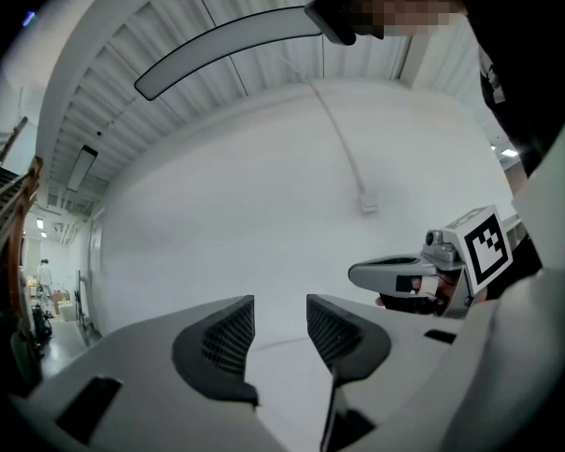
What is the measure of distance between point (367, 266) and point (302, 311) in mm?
559

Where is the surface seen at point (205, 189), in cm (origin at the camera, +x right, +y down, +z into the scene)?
(-50.1, -24.4, 84.5)

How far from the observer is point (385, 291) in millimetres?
136

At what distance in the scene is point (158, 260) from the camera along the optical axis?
2.706 feet

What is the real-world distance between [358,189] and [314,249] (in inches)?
15.01

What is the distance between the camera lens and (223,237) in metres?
0.747

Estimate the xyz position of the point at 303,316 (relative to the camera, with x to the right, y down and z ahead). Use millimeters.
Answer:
(97, 423, 593)

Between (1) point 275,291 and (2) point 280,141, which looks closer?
(1) point 275,291

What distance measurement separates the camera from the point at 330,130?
75.9 cm

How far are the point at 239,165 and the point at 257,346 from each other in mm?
1045

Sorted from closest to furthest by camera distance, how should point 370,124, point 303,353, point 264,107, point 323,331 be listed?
1. point 323,331
2. point 303,353
3. point 370,124
4. point 264,107

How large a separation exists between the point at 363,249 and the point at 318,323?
619 millimetres

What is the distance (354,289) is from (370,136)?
2.860 ft

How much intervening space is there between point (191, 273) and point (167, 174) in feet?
2.943

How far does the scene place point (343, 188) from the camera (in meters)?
0.675

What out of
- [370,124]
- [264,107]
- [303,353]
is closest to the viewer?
[303,353]

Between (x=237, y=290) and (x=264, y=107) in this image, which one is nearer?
(x=237, y=290)

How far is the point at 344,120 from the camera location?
2.487 ft

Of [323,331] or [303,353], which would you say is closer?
[323,331]

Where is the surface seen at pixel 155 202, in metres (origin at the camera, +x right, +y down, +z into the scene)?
(-1.078, -0.206, 0.952)

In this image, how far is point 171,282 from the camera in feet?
2.511

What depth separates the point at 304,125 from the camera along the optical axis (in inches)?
31.52

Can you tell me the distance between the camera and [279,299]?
0.627 meters
